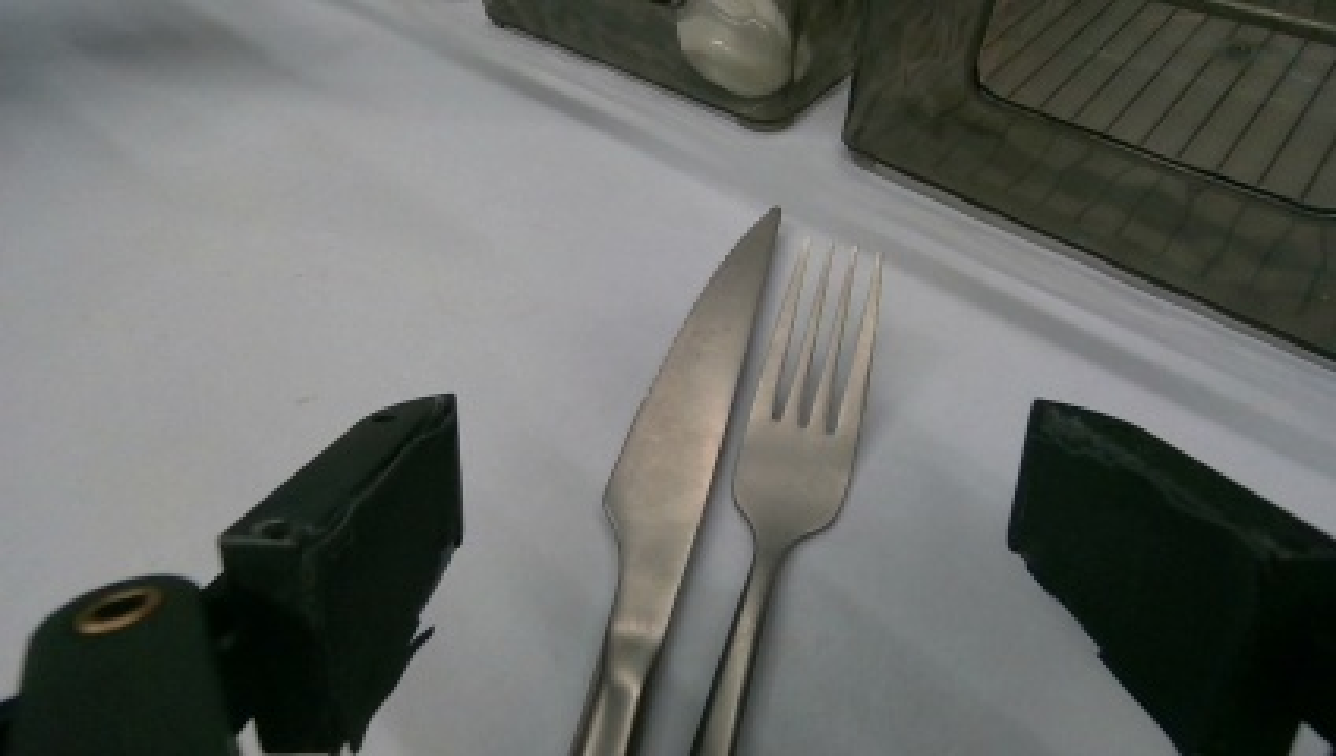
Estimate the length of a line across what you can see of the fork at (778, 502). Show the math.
Actual span ≈ 2.0 cm
Edge pixels: (734, 492), (832, 515)
Span in pixels = sqrt((832 - 734)^2 + (515 - 492)^2) = 101 px
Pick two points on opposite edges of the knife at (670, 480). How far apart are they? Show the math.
Actual span ≈ 2.0 cm
Edge pixels: (617, 464), (707, 491)
Span in pixels = sqrt((707 - 617)^2 + (491 - 464)^2) = 94 px
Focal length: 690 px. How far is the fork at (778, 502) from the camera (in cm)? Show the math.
Depth = focal length * actual span / span in pixels = 690 * 2.0 / 101 = 13.7 cm
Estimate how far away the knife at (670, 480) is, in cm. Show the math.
Depth = focal length * actual span / span in pixels = 690 * 2.0 / 94 = 14.7 cm
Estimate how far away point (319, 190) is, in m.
0.219
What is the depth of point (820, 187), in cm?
20.1
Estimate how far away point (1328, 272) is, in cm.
14.0
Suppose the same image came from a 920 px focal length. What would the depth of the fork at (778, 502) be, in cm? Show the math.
Depth = focal length * actual span / span in pixels = 920 * 2.0 / 101 = 18.2 cm
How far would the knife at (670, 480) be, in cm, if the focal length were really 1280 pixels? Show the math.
Depth = focal length * actual span / span in pixels = 1280 * 2.0 / 94 = 27.2 cm
